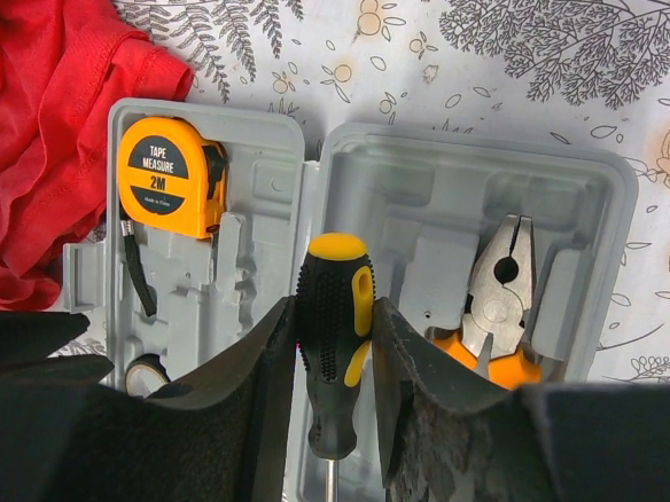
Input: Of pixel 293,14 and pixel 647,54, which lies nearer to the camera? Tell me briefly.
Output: Of pixel 293,14 and pixel 647,54, the camera is closer to pixel 647,54.
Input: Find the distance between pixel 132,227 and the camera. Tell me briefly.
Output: The estimated depth of pixel 132,227 from the camera is 10.2 inches.
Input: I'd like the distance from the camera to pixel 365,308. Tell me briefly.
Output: From where the picture was taken, pixel 365,308 is about 5.5 inches away.
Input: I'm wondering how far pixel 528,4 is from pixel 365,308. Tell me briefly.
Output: Measured in 3D, the distance from pixel 365,308 to pixel 528,4 is 5.4 inches.
